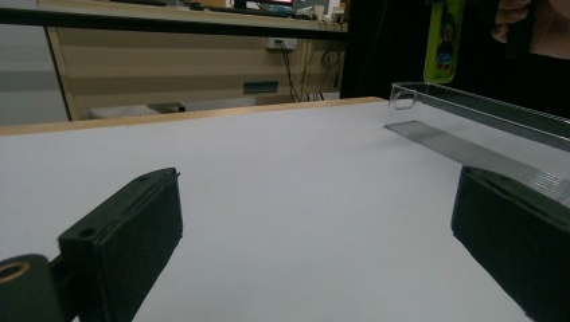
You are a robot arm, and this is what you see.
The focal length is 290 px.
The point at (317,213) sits 27 centimeters from the camera.
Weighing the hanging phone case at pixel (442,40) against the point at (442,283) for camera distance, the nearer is the point at (442,283).
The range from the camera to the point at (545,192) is 32 centimeters.
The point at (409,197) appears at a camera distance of 30 centimeters.
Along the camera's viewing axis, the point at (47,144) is 33 centimeters out.
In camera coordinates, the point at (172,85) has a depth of 141 centimeters.
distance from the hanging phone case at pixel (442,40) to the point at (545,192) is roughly 24 centimeters
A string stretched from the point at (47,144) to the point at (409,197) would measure 41 centimeters.
